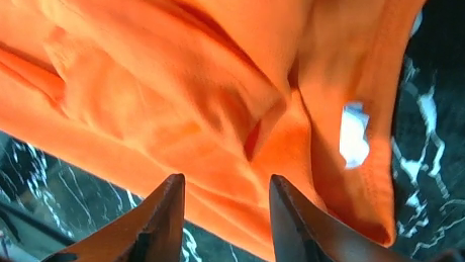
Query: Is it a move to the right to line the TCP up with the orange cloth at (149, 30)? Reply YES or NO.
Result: NO
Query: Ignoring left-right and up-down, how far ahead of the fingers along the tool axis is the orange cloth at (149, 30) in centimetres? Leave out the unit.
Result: 5.9
